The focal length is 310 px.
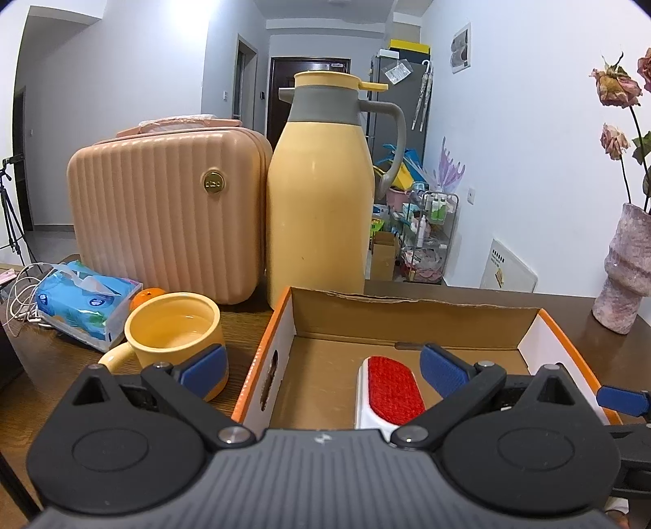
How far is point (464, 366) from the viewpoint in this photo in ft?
0.321

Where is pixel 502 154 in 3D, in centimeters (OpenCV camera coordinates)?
(88.8, -58.0, 124.6)

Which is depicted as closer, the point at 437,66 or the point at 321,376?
the point at 321,376

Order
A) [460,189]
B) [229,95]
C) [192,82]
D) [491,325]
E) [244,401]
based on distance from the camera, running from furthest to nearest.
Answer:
[229,95]
[192,82]
[460,189]
[491,325]
[244,401]

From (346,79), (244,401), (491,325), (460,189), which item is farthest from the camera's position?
(460,189)

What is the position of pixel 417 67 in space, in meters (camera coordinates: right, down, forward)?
(0.871, -1.895, 2.281)

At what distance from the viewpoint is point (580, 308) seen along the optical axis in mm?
458

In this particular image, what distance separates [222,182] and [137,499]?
1.078 ft

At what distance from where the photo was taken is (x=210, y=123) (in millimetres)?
360

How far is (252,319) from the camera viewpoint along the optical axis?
1.288 feet

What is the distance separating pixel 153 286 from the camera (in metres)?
0.380

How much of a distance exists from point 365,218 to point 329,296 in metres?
0.113

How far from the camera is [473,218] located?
5.212ft

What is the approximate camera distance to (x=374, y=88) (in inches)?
12.40

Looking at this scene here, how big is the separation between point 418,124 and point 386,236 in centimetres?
124.8

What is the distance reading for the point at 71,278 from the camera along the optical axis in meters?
0.289

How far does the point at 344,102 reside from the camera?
310 mm

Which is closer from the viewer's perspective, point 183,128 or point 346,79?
point 346,79

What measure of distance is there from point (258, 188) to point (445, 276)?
187.0 cm

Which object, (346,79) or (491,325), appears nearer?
(346,79)

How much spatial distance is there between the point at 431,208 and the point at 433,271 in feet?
1.574

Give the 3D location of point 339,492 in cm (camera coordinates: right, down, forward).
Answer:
(0.3, 3.8, 4.2)

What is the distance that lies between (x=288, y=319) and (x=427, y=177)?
2.032 m
